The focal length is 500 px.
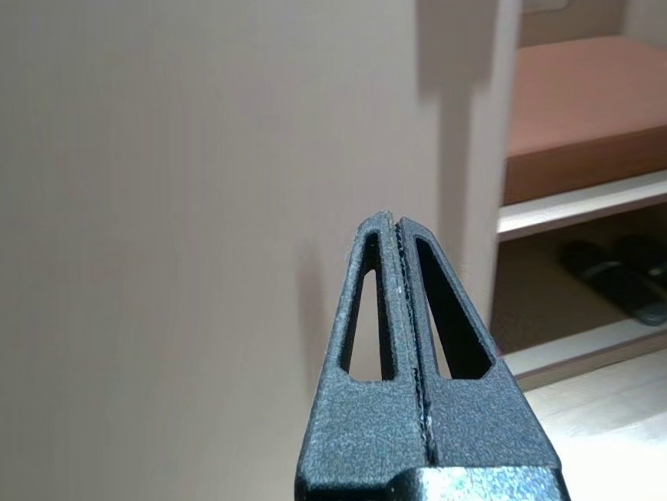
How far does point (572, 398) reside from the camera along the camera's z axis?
95.8 centimetres

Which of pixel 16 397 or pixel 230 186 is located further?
pixel 16 397

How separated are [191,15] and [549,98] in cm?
66.0

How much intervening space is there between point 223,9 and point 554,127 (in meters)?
0.558

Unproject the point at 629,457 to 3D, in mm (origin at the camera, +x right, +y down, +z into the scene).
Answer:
(523, 365, 856)

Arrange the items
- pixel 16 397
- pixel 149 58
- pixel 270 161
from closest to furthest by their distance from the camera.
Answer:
pixel 149 58 → pixel 270 161 → pixel 16 397

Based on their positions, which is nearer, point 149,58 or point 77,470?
point 149,58

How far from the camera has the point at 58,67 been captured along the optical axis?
369 mm

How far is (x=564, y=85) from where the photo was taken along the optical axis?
86.4cm

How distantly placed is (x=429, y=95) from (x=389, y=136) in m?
0.053

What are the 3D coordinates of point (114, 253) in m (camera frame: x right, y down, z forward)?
(-0.200, 0.003, 0.462)

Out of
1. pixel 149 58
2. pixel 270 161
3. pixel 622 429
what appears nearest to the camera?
pixel 149 58

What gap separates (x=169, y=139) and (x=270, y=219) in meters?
0.120

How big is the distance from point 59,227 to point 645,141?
79.9cm

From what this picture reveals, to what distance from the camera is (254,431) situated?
25.90 inches

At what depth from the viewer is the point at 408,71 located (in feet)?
1.457

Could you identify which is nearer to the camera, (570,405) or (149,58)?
(149,58)

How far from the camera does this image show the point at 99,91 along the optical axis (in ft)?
1.263

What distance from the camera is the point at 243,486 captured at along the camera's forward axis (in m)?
0.719

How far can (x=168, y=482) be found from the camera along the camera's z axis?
0.666 m

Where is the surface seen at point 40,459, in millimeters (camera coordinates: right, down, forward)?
(-336, 239, 577)

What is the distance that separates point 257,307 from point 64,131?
0.825 feet

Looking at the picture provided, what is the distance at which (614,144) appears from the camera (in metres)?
0.738
